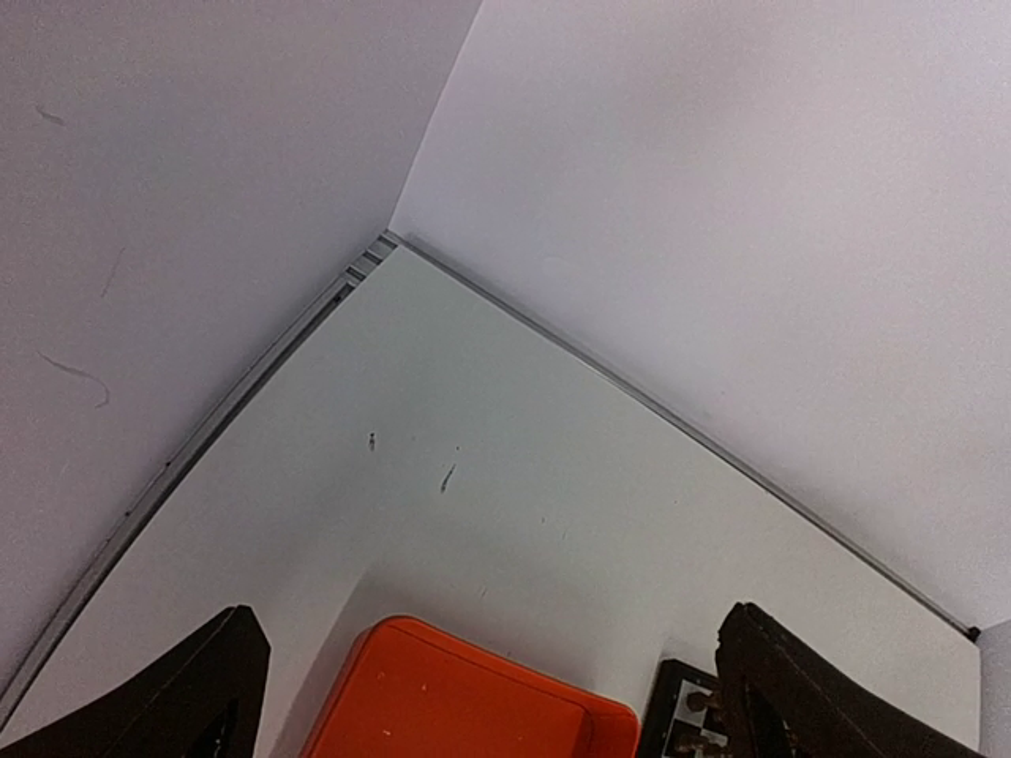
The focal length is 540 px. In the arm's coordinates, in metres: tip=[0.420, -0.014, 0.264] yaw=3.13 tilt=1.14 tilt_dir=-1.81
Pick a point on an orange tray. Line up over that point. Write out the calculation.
Orange tray: at (416, 694)
Spot straight below the gripper: (311, 685)
Error right in the picture ≈ 0.067 m
Error up in the picture ≈ 0.001 m
Picture right, in the arm's axes = (cos(yaw), sin(yaw)) = (cos(3.13), sin(3.13)) = (-1.000, 0.012)
Picture up, in the arm's axes = (-sin(yaw), cos(yaw)) = (-0.012, -1.000)
Move = error right · picture right + error up · picture up = 0.067 · (-1.000, 0.012) + 0.001 · (-0.012, -1.000) = (-0.067, 0.000) m
New position = tip + move = (0.420, -0.014) + (-0.067, 0.000) = (0.353, -0.014) m
Length of the move = √((-0.067)² + 0.000²) = 0.067 m
Lined up before moving (within 0.02 m)? 0.067 ≥ 0.02, so no
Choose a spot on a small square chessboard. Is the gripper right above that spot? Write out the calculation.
Small square chessboard: at (672, 719)
Spot straight below the gripper: (311, 685)
Error right in the picture ≈ 0.262 m
Error up in the picture ≈ -0.024 m
Picture right, in the arm's axes = (cos(yaw), sin(yaw)) = (cos(3.13), sin(3.13)) = (-1.000, 0.012)
Picture up, in the arm's axes = (-sin(yaw), cos(yaw)) = (-0.012, -1.000)
Move = error right · picture right + error up · picture up = 0.262 · (-1.000, 0.012) + (-0.024) · (-0.012, -1.000) = (-0.262, 0.027) m
New position = tip + move = (0.420, -0.014) + (-0.262, 0.027) = (0.158, 0.013) m
Length of the move = √((-0.262)² + 0.027²) = 0.263 m
Lined up (within 0.02 m)? 0.263 ≥ 0.02, so no
